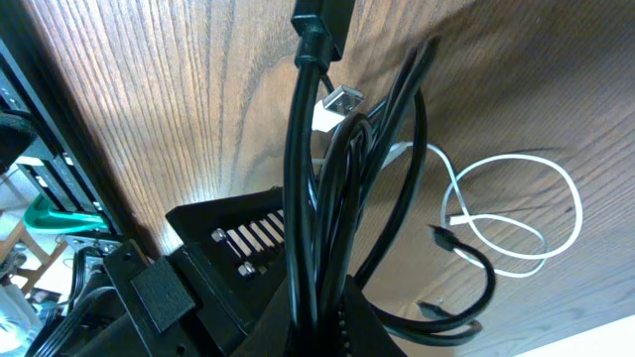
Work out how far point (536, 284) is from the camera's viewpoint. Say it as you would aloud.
Forty-four centimetres.
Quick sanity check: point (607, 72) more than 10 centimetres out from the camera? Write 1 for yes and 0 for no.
1
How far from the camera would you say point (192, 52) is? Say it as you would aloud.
Twenty-one centimetres.
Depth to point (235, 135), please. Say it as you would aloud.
Twenty-six centimetres.
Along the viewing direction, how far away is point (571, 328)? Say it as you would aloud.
Fifty-six centimetres.
